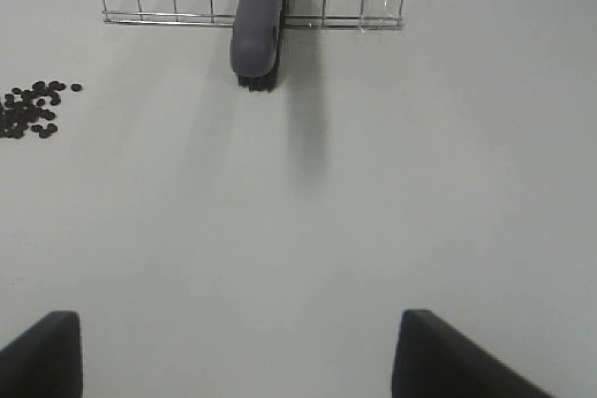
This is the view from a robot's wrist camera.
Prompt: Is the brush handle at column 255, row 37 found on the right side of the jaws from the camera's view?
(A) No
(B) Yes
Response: (B) Yes

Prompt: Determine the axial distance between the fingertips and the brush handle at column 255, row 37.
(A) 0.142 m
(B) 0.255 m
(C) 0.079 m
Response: (B) 0.255 m

